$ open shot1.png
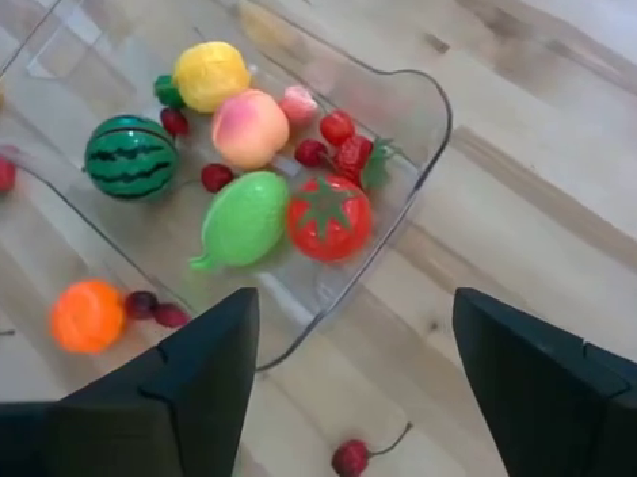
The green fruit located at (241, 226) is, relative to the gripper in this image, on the left.
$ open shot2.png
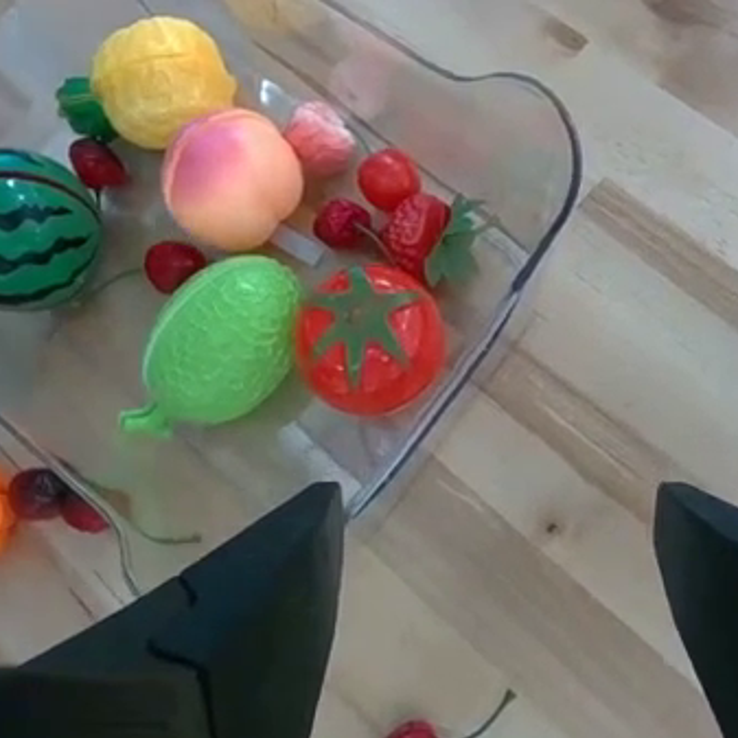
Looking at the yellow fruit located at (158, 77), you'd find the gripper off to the right in this shot.
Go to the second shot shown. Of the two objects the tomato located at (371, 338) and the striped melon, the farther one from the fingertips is the striped melon.
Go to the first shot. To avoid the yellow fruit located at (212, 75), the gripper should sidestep right.
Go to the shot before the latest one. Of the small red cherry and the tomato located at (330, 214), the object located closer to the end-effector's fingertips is the tomato.
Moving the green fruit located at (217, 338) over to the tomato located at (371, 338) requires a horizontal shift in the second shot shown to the right.
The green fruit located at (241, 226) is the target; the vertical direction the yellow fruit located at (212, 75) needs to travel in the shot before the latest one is down.
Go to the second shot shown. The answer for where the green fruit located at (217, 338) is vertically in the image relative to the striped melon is down.
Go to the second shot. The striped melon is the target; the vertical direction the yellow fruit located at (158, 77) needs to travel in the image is down.
